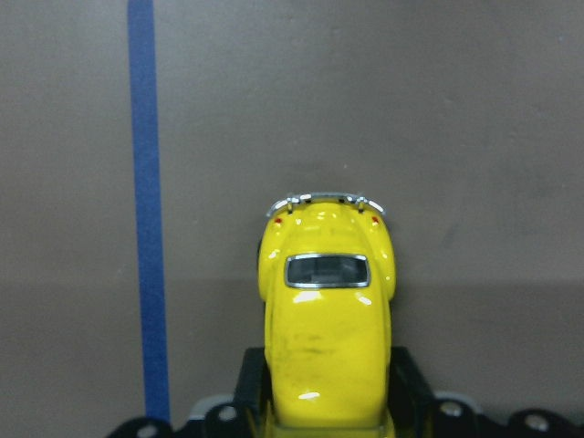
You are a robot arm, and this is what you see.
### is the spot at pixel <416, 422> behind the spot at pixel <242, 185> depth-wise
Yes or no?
No

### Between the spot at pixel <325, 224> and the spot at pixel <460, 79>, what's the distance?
Around 0.073 m.

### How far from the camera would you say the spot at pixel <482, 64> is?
Somewhere near 0.152 m.

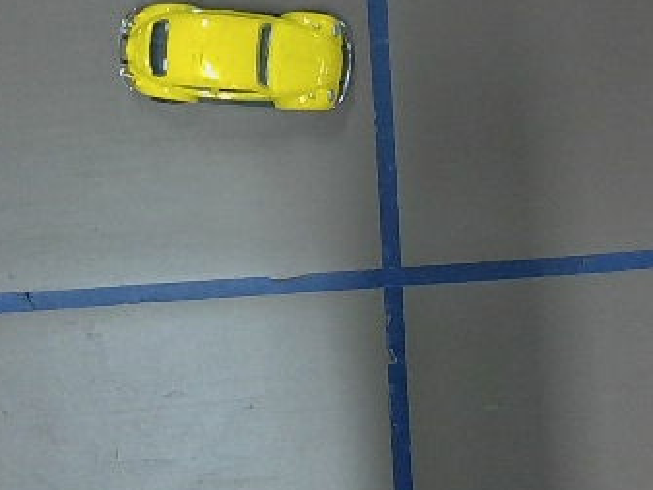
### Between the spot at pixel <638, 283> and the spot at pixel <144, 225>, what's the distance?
Around 0.262 m.

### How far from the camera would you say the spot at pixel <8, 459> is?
Somewhere near 0.482 m.

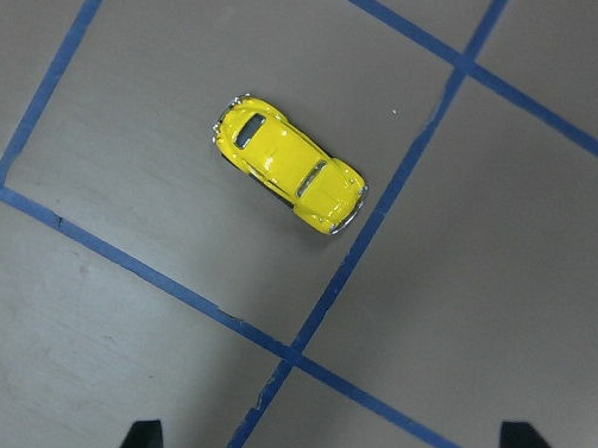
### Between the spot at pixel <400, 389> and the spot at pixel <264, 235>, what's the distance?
Around 0.151 m.

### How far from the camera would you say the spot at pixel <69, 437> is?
Somewhere near 0.396 m.

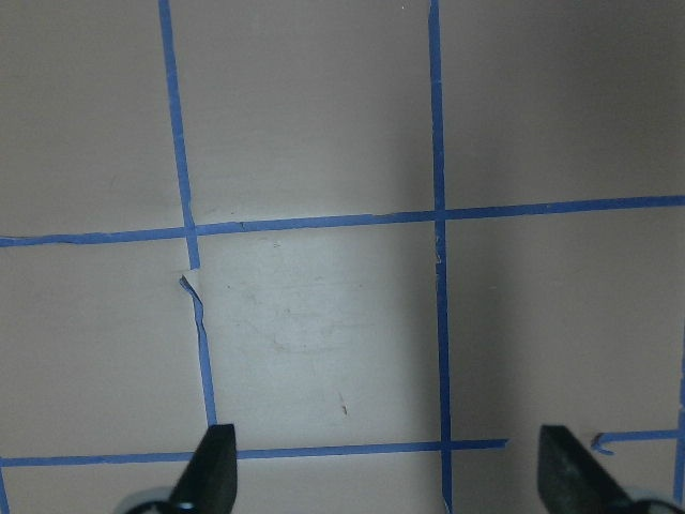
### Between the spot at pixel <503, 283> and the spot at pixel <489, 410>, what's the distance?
Around 0.134 m.

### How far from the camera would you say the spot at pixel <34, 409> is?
Somewhere near 0.518 m.

